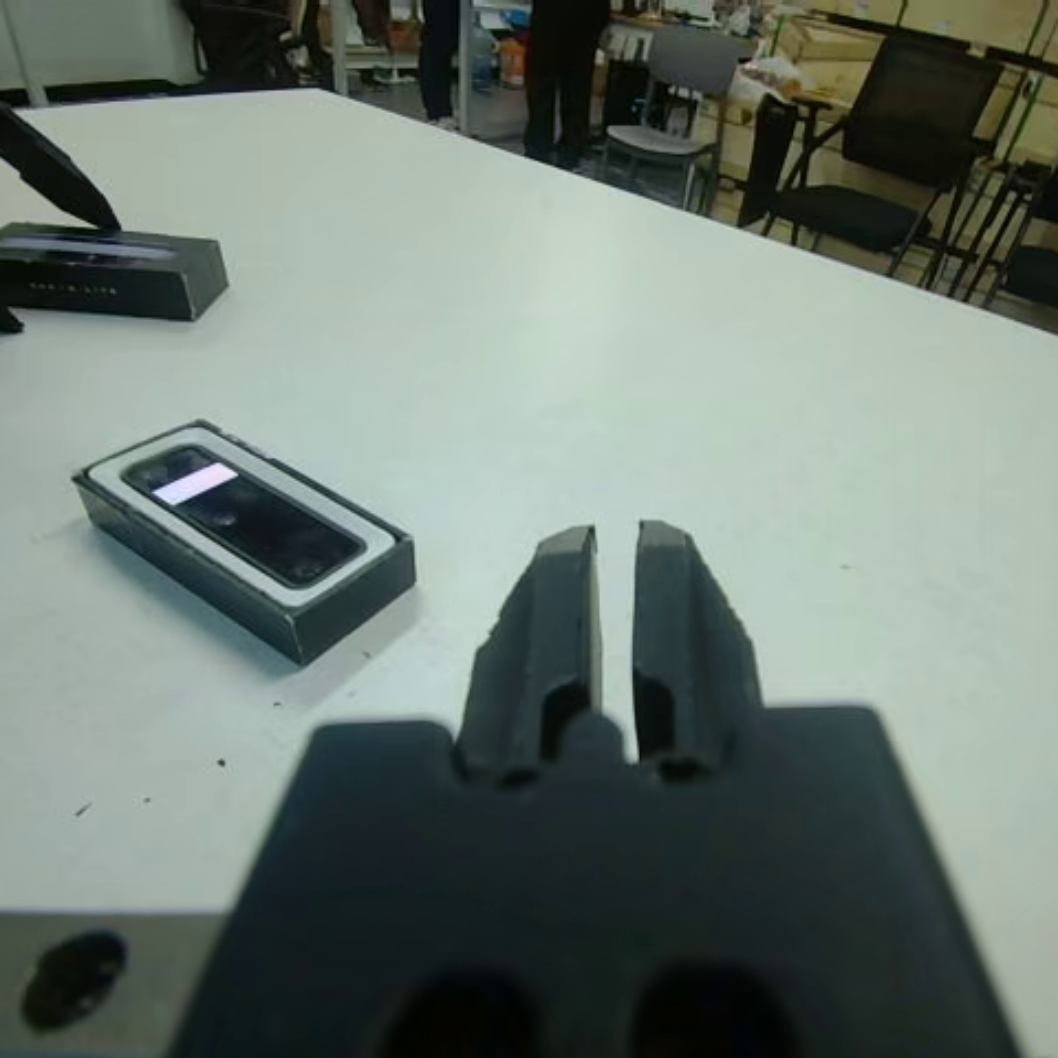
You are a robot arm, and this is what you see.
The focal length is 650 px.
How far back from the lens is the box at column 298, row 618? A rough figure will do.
I'd estimate 18 cm.

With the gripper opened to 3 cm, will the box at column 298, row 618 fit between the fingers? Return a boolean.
False

